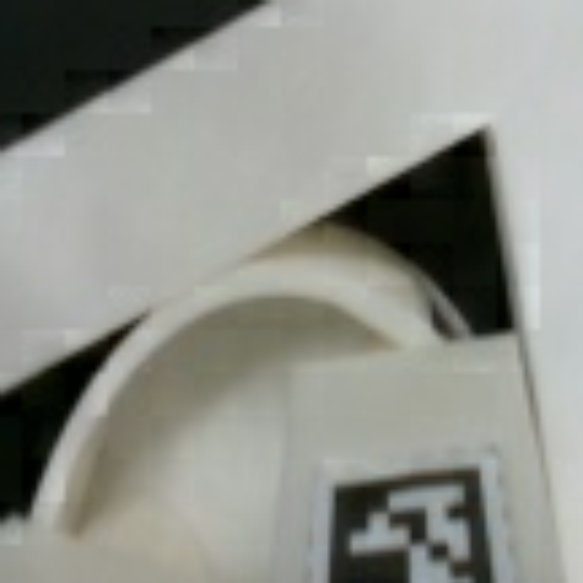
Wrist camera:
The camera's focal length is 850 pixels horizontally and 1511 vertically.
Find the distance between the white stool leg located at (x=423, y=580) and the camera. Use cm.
9.2 cm.
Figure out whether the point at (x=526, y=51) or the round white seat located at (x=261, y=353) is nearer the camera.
The point at (x=526, y=51).
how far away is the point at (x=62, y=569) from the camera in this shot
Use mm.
143 mm.
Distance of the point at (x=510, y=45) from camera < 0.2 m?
Yes.
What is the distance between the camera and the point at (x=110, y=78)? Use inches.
6.8 in.
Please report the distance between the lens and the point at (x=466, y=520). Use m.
0.098 m.
